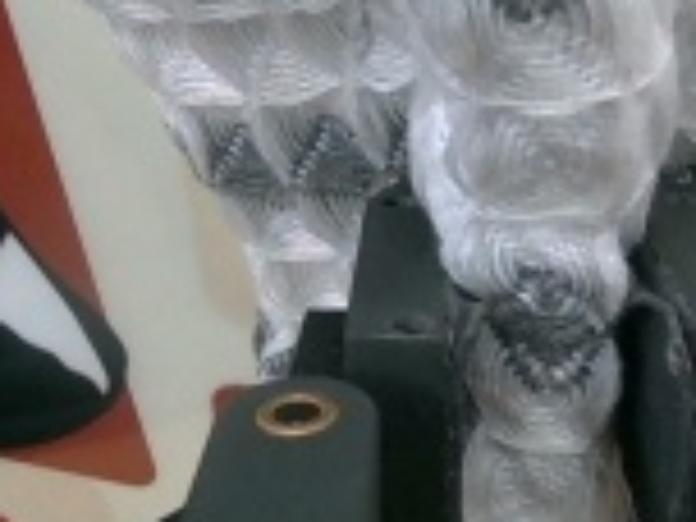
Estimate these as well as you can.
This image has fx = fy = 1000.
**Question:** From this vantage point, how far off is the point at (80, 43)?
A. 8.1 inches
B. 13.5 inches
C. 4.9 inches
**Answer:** C. 4.9 inches

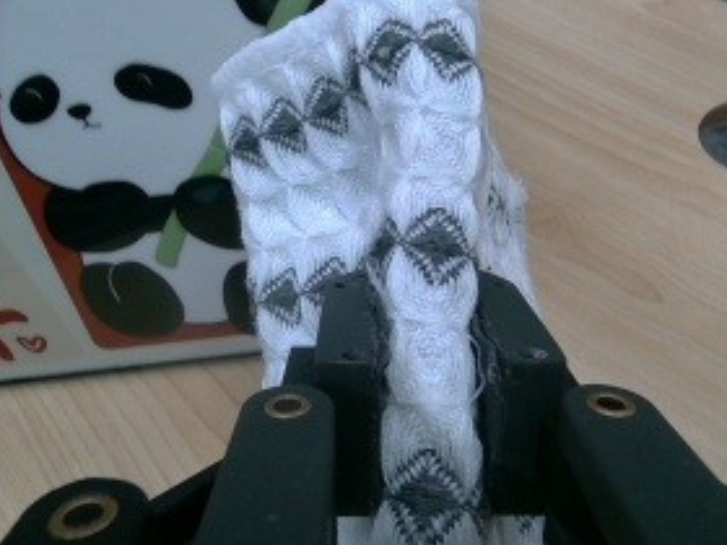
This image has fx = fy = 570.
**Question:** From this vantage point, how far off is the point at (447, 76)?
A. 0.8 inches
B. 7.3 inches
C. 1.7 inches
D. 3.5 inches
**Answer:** D. 3.5 inches

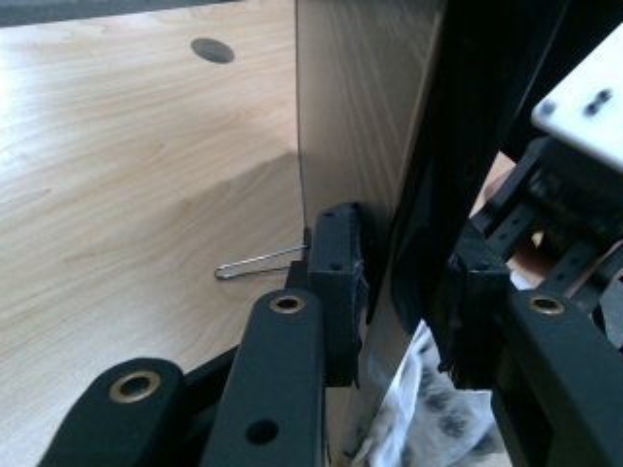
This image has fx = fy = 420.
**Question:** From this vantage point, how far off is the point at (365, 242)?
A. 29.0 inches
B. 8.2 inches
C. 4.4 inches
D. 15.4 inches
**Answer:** C. 4.4 inches

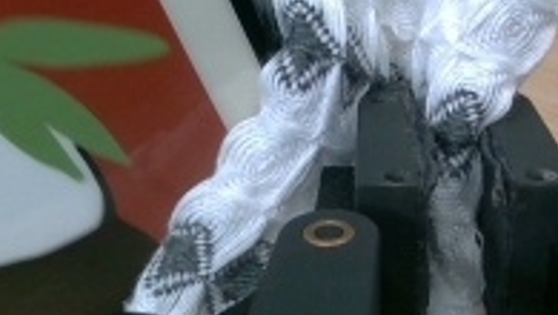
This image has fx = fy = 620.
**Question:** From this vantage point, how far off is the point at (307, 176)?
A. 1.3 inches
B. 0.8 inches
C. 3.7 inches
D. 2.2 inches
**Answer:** C. 3.7 inches

